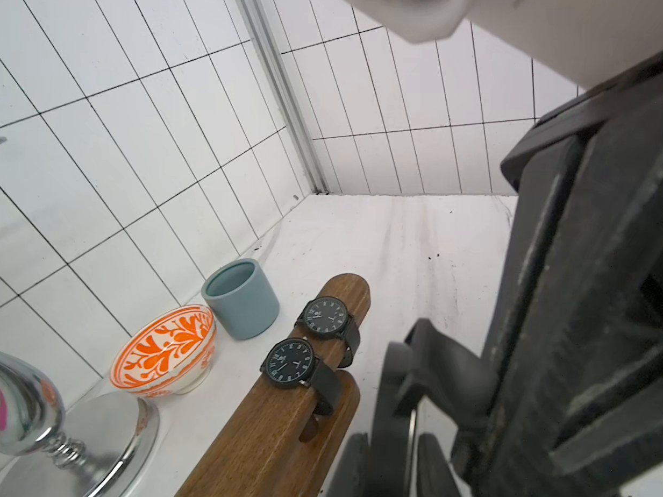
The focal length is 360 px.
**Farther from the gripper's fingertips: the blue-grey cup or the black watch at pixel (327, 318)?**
The blue-grey cup

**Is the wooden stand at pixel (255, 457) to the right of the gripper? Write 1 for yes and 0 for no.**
0

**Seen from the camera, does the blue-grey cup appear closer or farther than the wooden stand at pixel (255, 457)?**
Farther

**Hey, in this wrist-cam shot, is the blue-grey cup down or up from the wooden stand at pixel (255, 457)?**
Up

